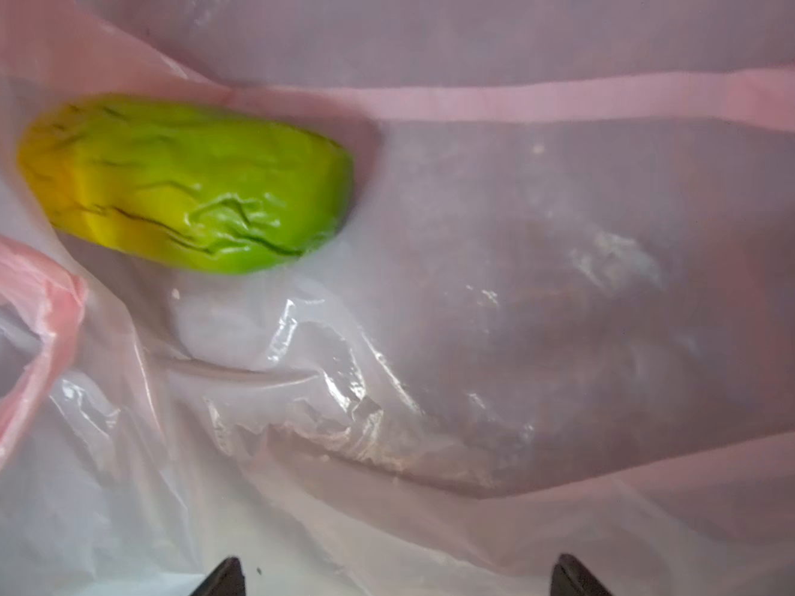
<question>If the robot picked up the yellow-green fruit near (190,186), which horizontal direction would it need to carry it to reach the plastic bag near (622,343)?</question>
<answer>right</answer>
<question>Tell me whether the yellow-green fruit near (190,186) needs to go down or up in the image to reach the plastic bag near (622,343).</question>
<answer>down</answer>
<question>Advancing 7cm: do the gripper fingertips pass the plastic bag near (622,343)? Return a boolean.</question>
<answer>true</answer>
